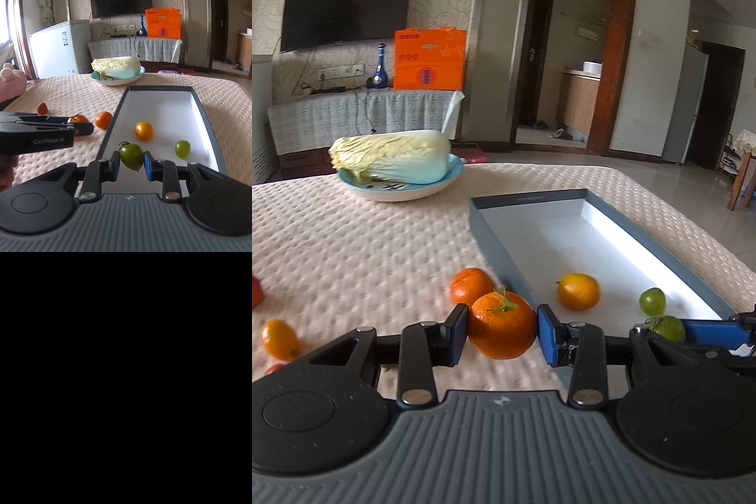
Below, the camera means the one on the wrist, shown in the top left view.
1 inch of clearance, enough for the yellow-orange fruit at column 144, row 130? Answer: No
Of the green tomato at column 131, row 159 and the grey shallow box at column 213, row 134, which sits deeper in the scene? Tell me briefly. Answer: My answer is the grey shallow box.
